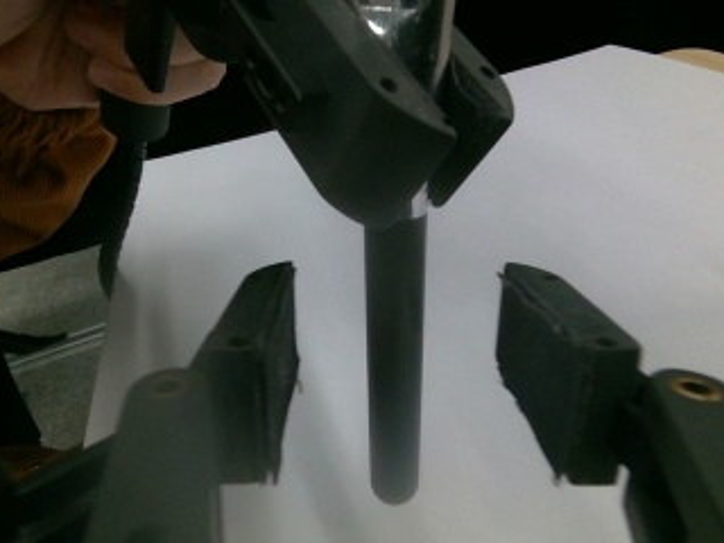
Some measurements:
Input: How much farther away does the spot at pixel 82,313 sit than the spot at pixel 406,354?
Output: About 126.1cm
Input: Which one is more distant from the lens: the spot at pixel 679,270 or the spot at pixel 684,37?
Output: The spot at pixel 684,37
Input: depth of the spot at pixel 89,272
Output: About 151.8cm
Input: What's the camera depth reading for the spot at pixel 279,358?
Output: About 8.1cm
